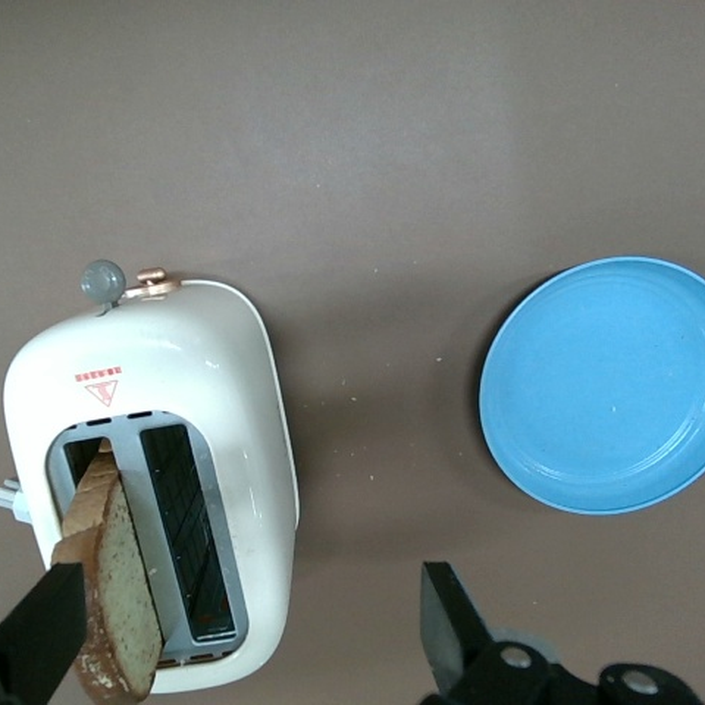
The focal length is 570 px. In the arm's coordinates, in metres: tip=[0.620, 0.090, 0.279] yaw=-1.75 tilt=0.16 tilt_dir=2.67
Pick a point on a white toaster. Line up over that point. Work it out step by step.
White toaster: pixel (182, 381)
Where the gripper would land: (294, 350)
Offset right in the image ≈ -0.049 m
Offset up in the image ≈ 0.023 m (as if seen from straight overhead; perspective puts the point's pixel below the landing spot)
Image right, in the arm's axes = (cos(yaw), sin(yaw)) = (cos(-1.75), sin(-1.75)) = (-0.178, -0.984)
Image up, in the arm's axes = (-sin(yaw), cos(yaw)) = (0.984, -0.178)
Move = offset right × image right + offset up × image up = -0.049 × (-0.178, -0.984) + 0.023 × (0.984, -0.178) = (0.031, 0.044) m
Target = tip + move = (0.620, 0.090) + (0.031, 0.044) = (0.651, 0.134) m
Distance to move = √(0.031² + 0.044²) = 0.054 m
Lined up before moving (within 0.02 m)? 0.054 ≥ 0.02, so no
